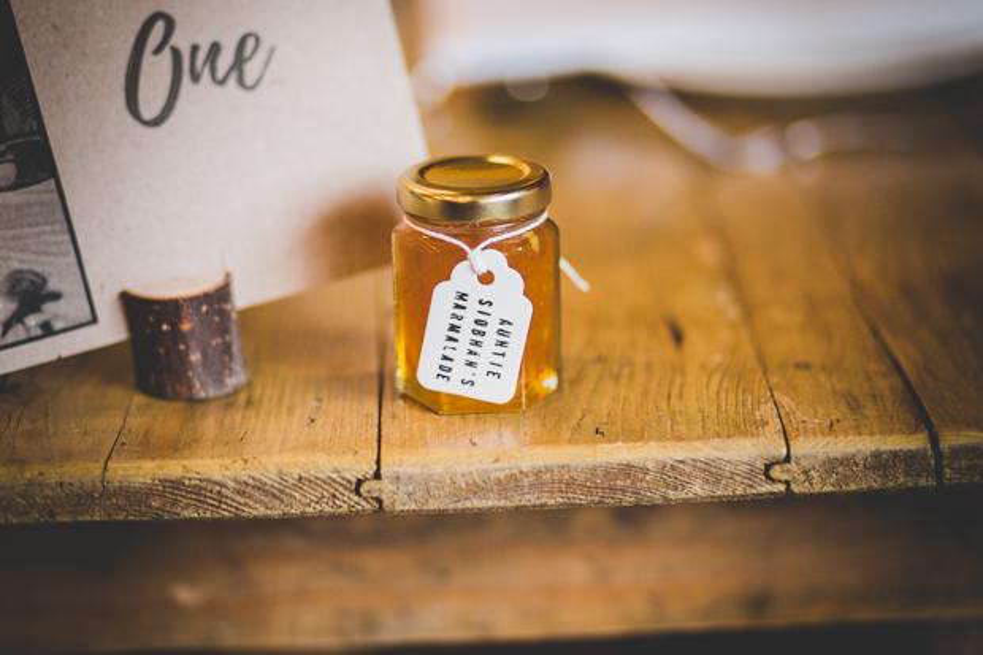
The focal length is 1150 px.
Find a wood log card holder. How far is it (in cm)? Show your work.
Pixel: (186, 341)
Edge pixels: (124, 291), (240, 387)
Size in the image = sqrt((240 - 124)^2 + (387 - 291)^2) = 151 px
Real size: about 4.6 cm
Depth = focal length * real size / size in the image = 1150 * 4.6 / 151 = 35.0 cm
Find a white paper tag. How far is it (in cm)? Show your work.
Pixel: (476, 333)
Edge pixels: (460, 395), (497, 251)
Size in the image = sqrt((497 - 460)^2 + (395 - 251)^2) = 149 px
Real size: about 4.4 cm
Depth = focal length * real size / size in the image = 1150 * 4.4 / 149 = 34.0 cm
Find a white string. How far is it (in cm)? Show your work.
Pixel: (497, 238)
Edge pixels: (403, 221), (589, 284)
Size in the image = sqrt((589 - 403)^2 + (284 - 221)^2) = 196 px
Real size: about 5.6 cm
Depth = focal length * real size / size in the image = 1150 * 5.6 / 196 = 32.9 cm
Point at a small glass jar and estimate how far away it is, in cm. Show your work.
Pixel: (441, 252)
Edge pixels: (476, 157), (476, 411)
Size in the image = 411 - 157 = 254 px
Real size: about 7.4 cm
Depth = focal length * real size / size in the image = 1150 * 7.4 / 254 = 33.5 cm
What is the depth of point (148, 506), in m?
0.336
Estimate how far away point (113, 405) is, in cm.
36.2
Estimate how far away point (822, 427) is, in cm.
34.4
